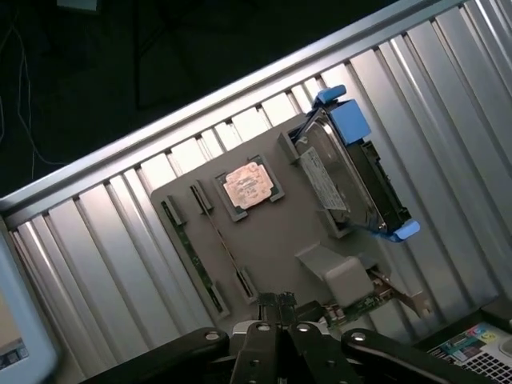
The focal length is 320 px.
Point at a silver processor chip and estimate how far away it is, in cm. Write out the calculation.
Location: (248, 186)
Edges: (229, 195), (268, 175)
Size in the image = √((268 − 229)² + (195 − 175)²) = 44 px
True size ≈ 4.9 cm
Depth = focal length × true size / size in the image = 320 × 4.9 / 44 = 35.6 cm
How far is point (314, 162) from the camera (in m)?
0.287
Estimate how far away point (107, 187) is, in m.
0.371
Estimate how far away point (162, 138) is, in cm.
37.2
